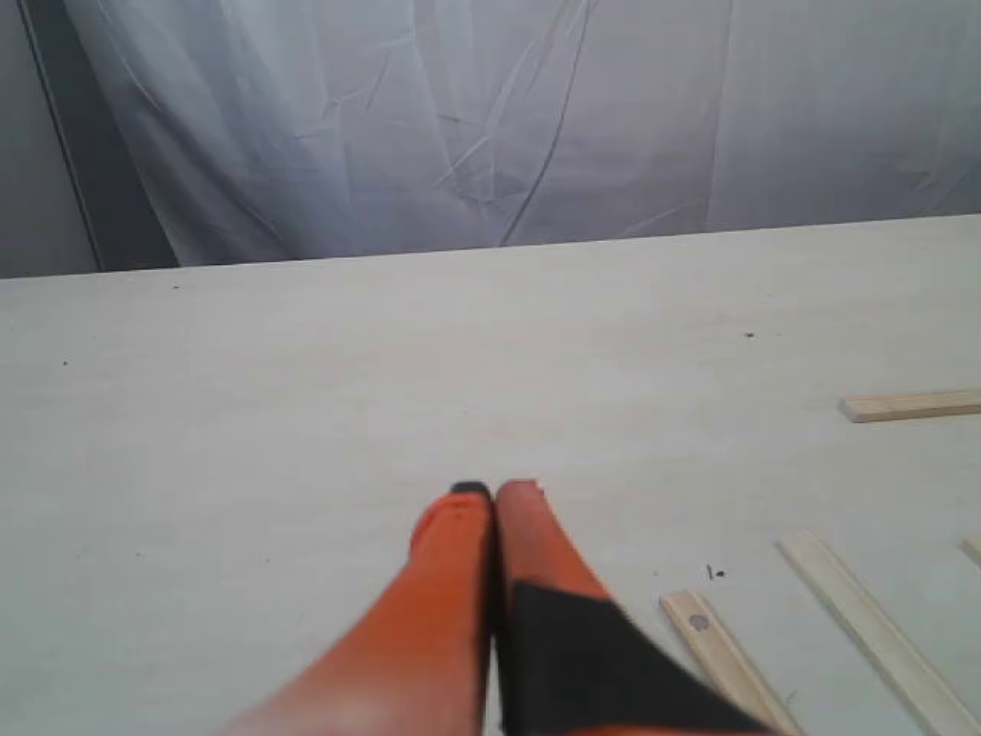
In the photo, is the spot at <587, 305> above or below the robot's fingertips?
above
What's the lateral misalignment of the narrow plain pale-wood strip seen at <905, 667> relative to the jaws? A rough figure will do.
right by 17 centimetres
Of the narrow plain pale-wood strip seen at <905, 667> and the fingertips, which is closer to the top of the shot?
the fingertips
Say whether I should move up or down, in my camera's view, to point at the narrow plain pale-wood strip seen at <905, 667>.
down
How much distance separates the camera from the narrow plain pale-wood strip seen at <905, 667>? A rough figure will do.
31 centimetres
